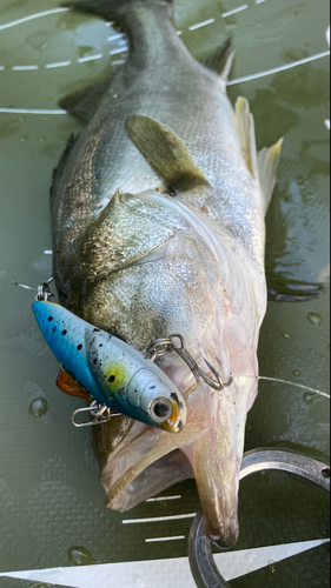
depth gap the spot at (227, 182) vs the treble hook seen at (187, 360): 88mm
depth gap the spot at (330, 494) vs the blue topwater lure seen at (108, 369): 87mm
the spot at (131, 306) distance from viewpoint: 210mm
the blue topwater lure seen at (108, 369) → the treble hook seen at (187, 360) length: 32mm
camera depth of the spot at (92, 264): 231mm
